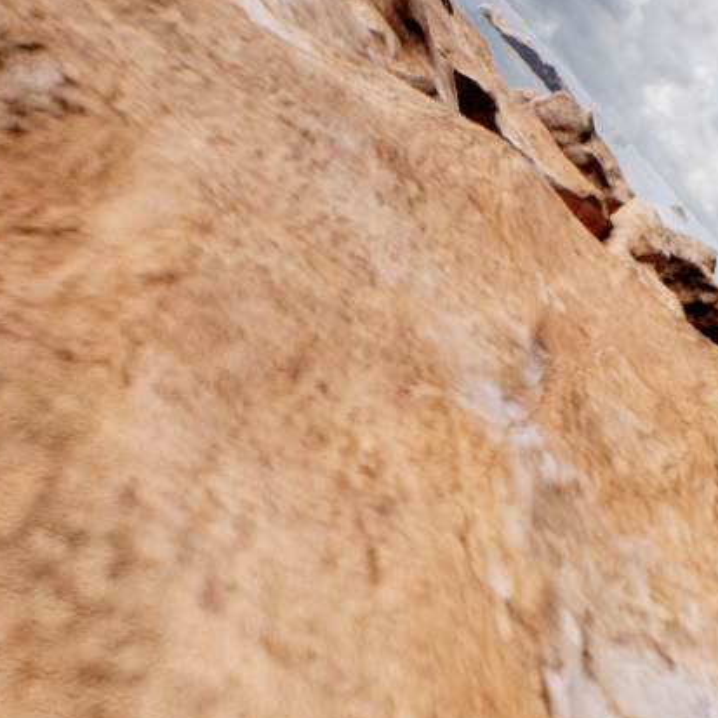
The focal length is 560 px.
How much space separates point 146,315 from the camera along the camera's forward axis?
13.2 feet

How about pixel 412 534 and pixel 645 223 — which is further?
pixel 645 223

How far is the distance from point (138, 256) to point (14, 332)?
3.87ft

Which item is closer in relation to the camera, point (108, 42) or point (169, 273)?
point (169, 273)

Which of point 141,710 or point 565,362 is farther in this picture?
point 565,362

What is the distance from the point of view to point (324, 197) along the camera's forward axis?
6.54 metres

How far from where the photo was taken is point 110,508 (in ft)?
9.24

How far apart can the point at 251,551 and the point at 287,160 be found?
15.6 feet

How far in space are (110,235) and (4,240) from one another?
683 millimetres

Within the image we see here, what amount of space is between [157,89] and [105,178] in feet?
4.88

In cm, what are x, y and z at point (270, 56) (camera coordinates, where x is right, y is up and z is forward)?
(-108, 376, 747)

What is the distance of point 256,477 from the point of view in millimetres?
3662

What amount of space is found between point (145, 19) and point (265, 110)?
1.42 metres

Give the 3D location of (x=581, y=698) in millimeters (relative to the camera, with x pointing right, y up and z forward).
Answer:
(1782, -2715, 4105)

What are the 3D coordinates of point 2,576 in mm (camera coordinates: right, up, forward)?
(-1518, -942, 2418)

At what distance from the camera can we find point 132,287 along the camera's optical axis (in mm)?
4143

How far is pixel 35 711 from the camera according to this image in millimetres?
2050

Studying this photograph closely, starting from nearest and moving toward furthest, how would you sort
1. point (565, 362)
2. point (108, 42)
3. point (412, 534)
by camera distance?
point (412, 534) → point (108, 42) → point (565, 362)

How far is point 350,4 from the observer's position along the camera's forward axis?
55.8ft

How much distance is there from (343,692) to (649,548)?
4.84 meters

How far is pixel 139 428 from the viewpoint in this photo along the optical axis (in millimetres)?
3406

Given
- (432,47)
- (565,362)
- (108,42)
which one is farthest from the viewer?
(432,47)

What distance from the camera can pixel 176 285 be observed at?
438 centimetres
